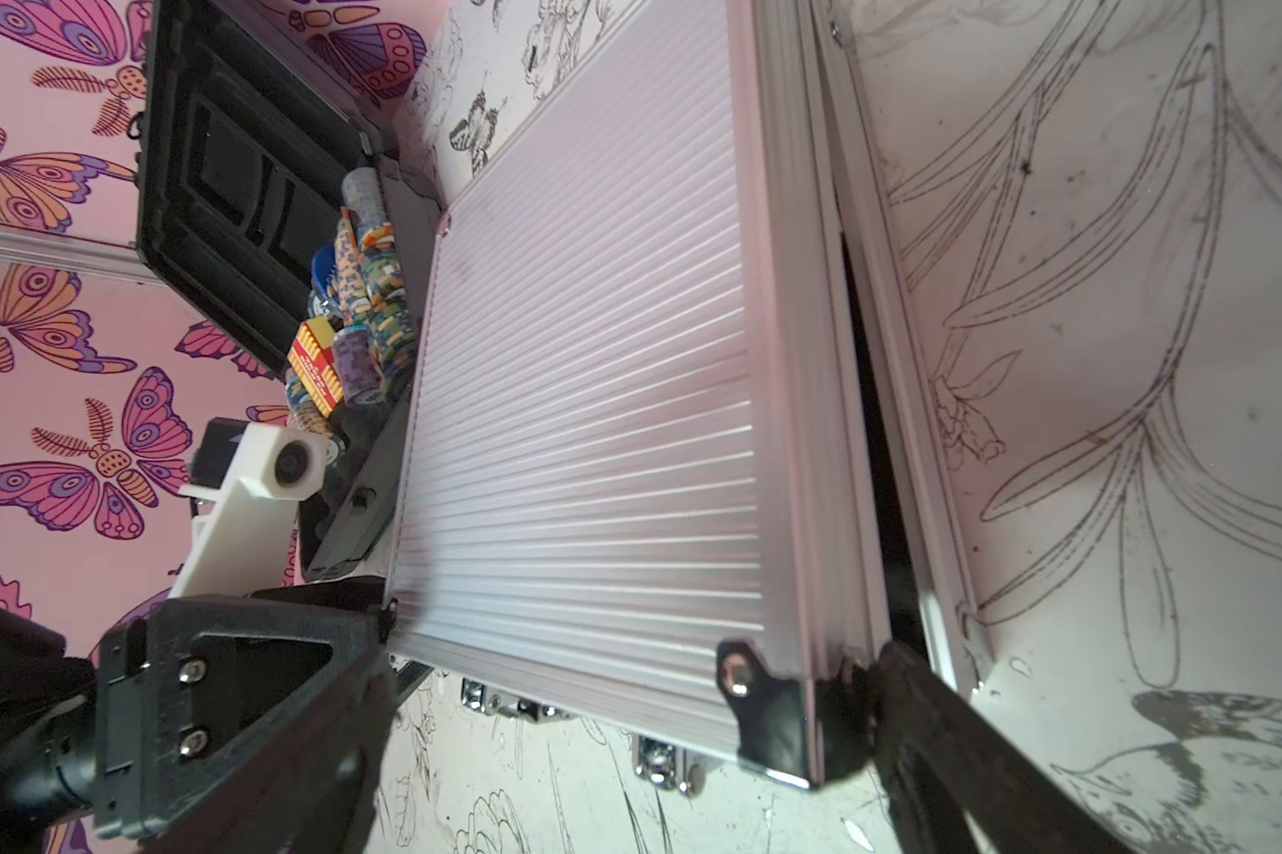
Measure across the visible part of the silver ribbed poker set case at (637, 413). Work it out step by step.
Physical span ≈ 21.6 cm
Edge pixels: (568, 79), (708, 754)
Span in the image = √((708 - 568)² + (754 - 79)²) = 689 px
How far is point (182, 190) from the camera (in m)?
0.550
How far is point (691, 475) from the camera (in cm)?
12.0
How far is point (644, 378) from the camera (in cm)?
13.9
